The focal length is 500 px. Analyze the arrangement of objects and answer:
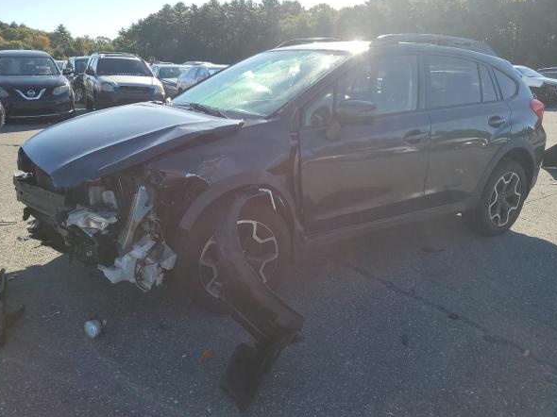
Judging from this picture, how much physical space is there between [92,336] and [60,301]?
1.85ft

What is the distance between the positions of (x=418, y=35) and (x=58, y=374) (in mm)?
3802

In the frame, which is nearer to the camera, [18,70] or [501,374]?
[501,374]

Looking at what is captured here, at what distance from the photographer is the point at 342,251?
464 centimetres

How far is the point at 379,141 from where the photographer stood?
12.7 feet

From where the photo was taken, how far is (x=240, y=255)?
281cm

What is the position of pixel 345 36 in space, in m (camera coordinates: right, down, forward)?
(8.42, -21.81, 63.57)

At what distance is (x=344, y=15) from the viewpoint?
213ft

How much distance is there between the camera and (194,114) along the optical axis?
369cm

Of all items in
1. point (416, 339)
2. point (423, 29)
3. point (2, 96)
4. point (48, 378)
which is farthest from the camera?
point (423, 29)

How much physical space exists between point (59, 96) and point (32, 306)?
949 cm

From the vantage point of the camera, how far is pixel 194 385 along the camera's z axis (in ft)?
8.91

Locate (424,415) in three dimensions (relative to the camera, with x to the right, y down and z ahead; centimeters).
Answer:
(74, 105, 256)

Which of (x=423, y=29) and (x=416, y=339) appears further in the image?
(x=423, y=29)

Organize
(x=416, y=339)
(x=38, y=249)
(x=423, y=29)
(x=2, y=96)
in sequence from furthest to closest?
(x=423, y=29) → (x=2, y=96) → (x=38, y=249) → (x=416, y=339)

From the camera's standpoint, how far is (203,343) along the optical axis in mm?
3081

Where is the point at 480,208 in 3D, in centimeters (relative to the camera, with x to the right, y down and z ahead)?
(200, 0, 498)

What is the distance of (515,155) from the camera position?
16.8 feet

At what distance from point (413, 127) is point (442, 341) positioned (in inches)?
68.8

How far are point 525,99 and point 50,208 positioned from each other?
457 cm

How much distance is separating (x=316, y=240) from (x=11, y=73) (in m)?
11.2

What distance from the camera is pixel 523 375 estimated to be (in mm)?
2950

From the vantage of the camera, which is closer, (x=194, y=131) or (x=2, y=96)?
(x=194, y=131)
